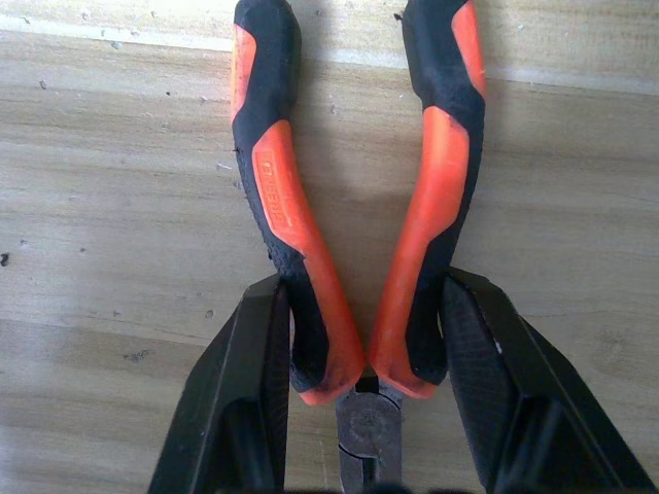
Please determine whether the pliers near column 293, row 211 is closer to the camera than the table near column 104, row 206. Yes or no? yes
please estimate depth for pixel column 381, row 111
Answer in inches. 4.0
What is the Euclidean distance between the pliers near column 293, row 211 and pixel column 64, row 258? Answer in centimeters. 7.3
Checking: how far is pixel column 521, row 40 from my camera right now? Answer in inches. 3.8
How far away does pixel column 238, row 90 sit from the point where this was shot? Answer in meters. 0.087
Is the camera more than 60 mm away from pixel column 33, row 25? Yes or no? yes
